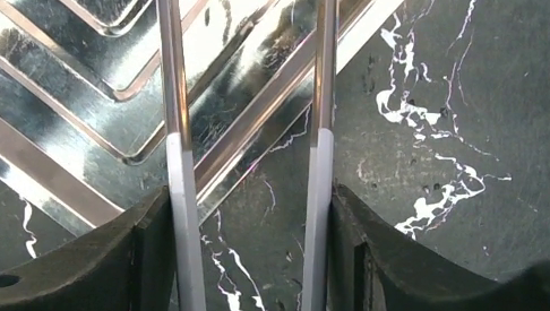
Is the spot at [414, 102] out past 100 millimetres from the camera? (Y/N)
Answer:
Y
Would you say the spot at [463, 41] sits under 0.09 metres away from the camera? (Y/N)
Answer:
N
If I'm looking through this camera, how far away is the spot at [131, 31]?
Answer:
~22.2 centimetres
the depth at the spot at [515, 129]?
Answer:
~22.9 centimetres
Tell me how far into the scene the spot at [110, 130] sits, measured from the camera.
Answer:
~23.6 centimetres
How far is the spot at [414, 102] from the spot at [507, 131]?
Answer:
~4.7 centimetres
